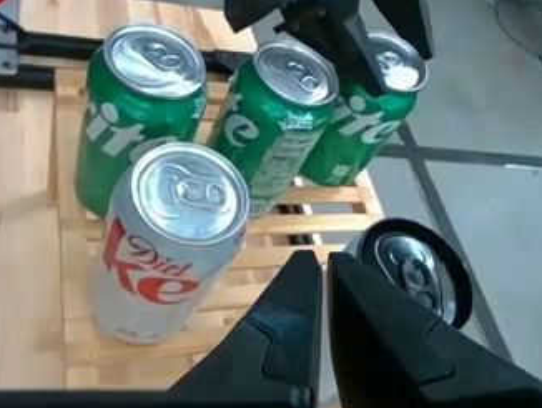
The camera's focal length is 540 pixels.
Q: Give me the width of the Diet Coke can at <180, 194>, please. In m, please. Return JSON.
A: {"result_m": 0.059}
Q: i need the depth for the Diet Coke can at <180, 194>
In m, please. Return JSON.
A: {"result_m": 0.241}
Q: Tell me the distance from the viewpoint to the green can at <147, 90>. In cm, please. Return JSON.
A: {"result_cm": 26.5}
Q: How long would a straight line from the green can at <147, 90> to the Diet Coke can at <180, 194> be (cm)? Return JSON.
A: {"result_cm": 6.0}
